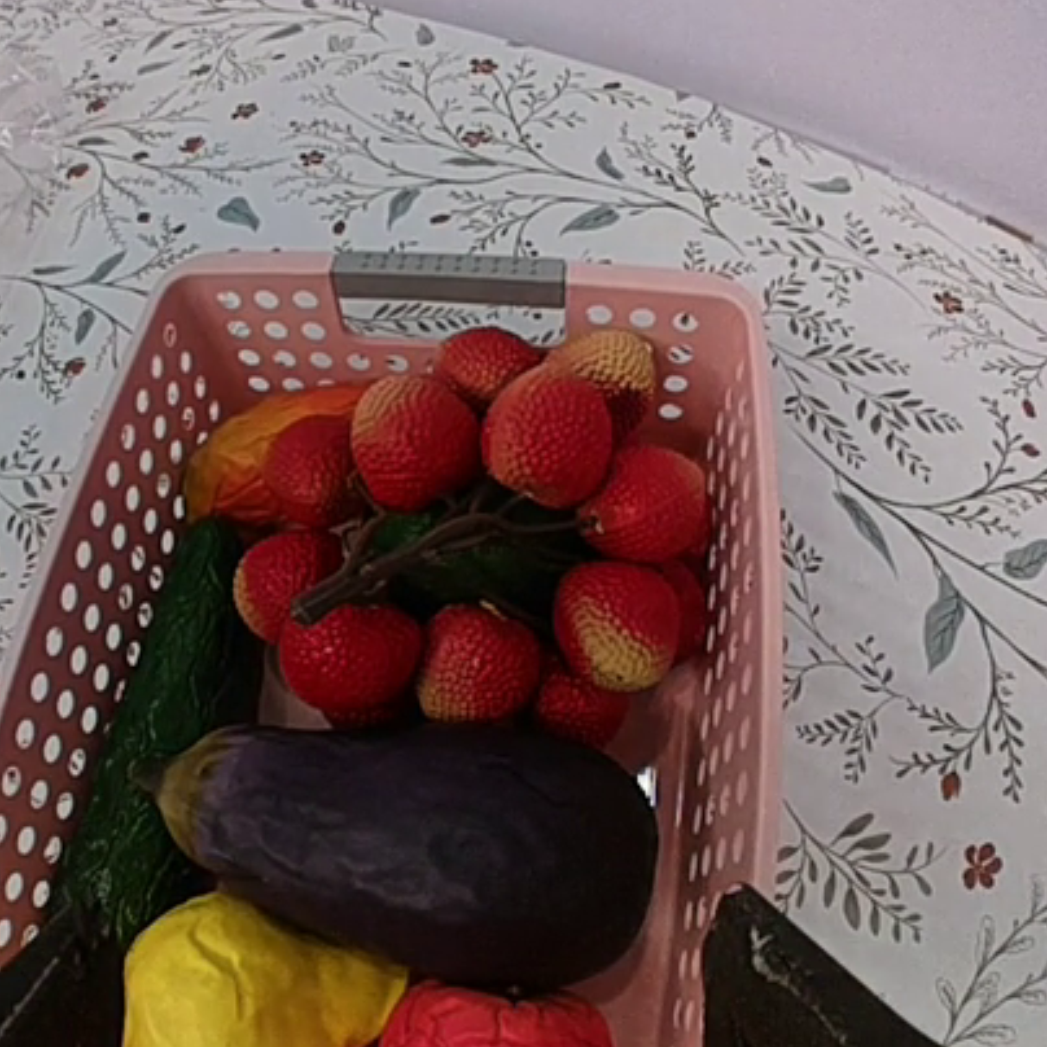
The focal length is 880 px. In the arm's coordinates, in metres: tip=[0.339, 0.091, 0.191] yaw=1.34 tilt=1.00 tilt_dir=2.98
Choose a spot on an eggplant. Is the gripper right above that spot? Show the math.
Eggplant: pixel (478, 856)
Where the gripper would land: (466, 960)
Offset right in the picture ≈ 0.004 m
Offset up in the picture ≈ 0.026 m
Picture right, in the arm's axes = (cos(yaw), sin(yaw)) = (cos(1.34), sin(1.34)) = (0.229, 0.973)
Picture up, in the arm's axes = (-sin(yaw), cos(yaw)) = (-0.973, 0.229)
Move = offset right · picture right + offset up · picture up = 0.004 · (0.229, 0.973) + 0.026 · (-0.973, 0.229) = (-0.024, 0.010) m
Target = tip + move = (0.339, 0.091) + (-0.024, 0.010) = (0.315, 0.101) m
Distance to move = √((-0.024)² + 0.010²) = 0.026 m
Lined up (within 0.02 m)? 0.026 ≥ 0.02, so no
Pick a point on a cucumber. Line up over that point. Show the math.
Cucumber: pixel (195, 682)
Where the gripper would land: (466, 960)
Offset right in the picture ≈ -0.083 m
Offset up in the picture ≈ 0.087 m
Picture right, in the arm's axes = (cos(yaw), sin(yaw)) = (cos(1.34), sin(1.34)) = (0.229, 0.973)
Picture up, in the arm's axes = (-sin(yaw), cos(yaw)) = (-0.973, 0.229)
Move = offset right · picture right + offset up · picture up = -0.083 · (0.229, 0.973) + 0.087 · (-0.973, 0.229) = (-0.104, -0.061) m
Target = tip + move = (0.339, 0.091) + (-0.104, -0.061) = (0.235, 0.030) m
Distance to move = √((-0.104)² + (-0.061)²) = 0.121 m
Lined up before the move (within 0.02 m)? 0.121 ≥ 0.02, so no
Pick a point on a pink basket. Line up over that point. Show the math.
Pink basket: pixel (242, 325)
Where the gripper would land: (466, 960)
Offset right in the picture ≈ -0.071 m
Offset up in the picture ≈ 0.214 m
Picture right, in the arm's axes = (cos(yaw), sin(yaw)) = (cos(1.34), sin(1.34)) = (0.229, 0.973)
Picture up, in the arm's axes = (-sin(yaw), cos(yaw)) = (-0.973, 0.229)
Move = offset right · picture right + offset up · picture up = -0.071 · (0.229, 0.973) + 0.214 · (-0.973, 0.229) = (-0.224, -0.020) m
Target = tip + move = (0.339, 0.091) + (-0.224, -0.020) = (0.115, 0.071) m
Distance to move = √((-0.224)² + (-0.020)²) = 0.225 m
Lined up before the move (within 0.02 m)? 0.225 ≥ 0.02, so no
